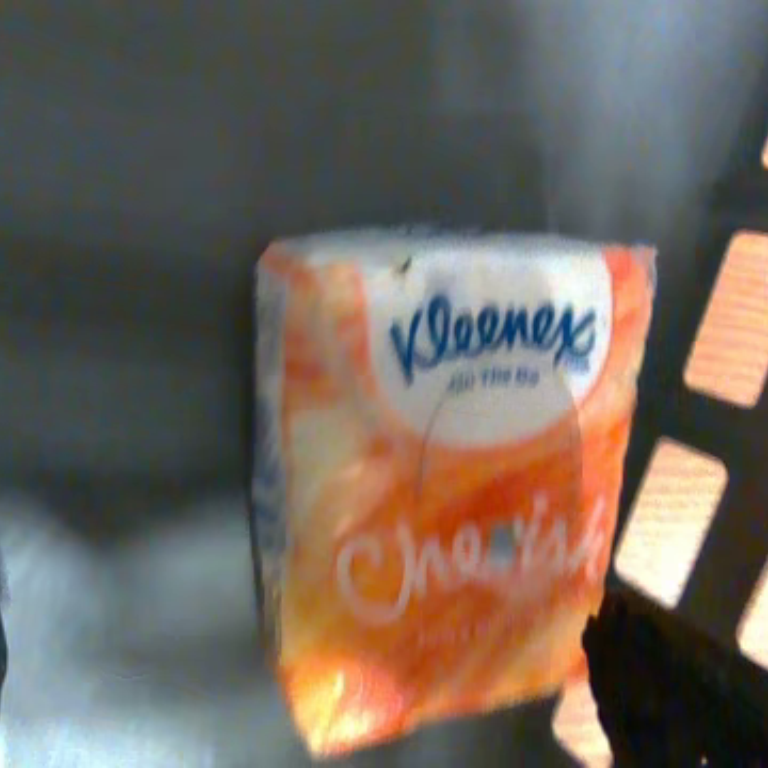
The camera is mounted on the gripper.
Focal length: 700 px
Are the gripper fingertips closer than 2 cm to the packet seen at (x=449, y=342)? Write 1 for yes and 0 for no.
0
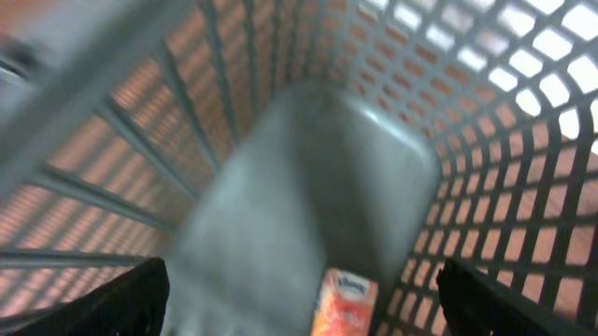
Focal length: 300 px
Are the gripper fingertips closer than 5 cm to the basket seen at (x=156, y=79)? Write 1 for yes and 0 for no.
0
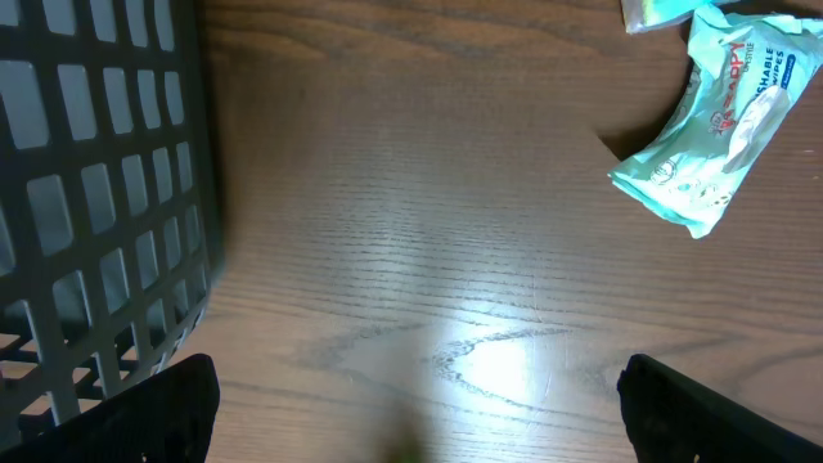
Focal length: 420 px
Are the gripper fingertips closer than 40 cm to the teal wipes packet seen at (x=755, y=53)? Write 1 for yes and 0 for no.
1
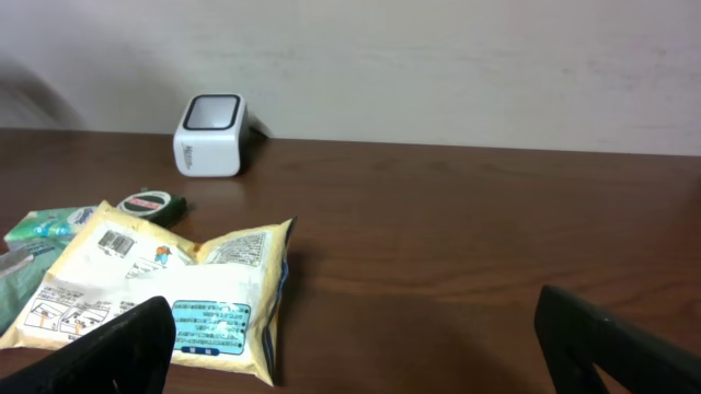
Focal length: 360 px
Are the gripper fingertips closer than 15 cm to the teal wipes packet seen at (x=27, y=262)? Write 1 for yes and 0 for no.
0
